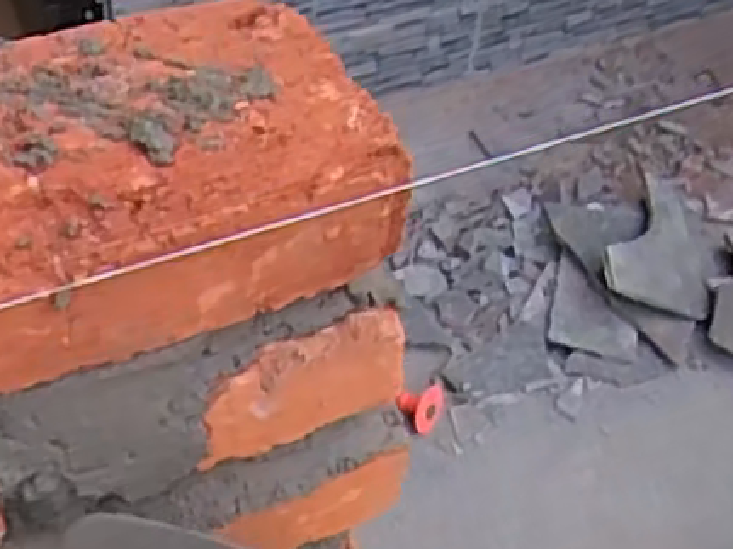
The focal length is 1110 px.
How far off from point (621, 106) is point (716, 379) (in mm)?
751

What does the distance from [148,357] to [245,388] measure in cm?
4.1

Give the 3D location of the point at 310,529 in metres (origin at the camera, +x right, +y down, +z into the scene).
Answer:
(-0.022, 0.100, 0.433)

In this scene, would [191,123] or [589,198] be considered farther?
[589,198]

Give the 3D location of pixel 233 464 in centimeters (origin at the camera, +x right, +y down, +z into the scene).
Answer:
(-4.7, 6.7, 39.1)

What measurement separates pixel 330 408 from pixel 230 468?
0.137ft

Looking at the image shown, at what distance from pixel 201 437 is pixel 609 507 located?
1.416 m

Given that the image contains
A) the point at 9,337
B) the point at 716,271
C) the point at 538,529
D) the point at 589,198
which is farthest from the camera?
the point at 589,198

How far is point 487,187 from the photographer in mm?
2163

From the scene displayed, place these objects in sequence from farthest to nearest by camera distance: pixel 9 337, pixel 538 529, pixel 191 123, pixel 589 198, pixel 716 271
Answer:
1. pixel 589 198
2. pixel 716 271
3. pixel 538 529
4. pixel 191 123
5. pixel 9 337

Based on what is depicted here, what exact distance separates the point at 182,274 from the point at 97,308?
0.026 m

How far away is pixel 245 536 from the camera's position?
0.406 metres

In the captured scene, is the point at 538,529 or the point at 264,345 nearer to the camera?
the point at 264,345

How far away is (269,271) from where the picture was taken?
33.0 cm

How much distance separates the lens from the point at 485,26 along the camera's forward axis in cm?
230.6

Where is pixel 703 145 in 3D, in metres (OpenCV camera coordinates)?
(0.702, -0.270, 2.312)

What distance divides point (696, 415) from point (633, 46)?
3.285 ft

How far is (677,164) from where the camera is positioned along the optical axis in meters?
2.288

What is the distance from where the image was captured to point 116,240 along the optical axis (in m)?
0.297

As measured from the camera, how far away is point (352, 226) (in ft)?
1.108

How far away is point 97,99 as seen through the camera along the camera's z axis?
1.096ft

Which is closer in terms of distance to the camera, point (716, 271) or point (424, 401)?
point (424, 401)

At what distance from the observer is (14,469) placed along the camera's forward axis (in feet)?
1.115
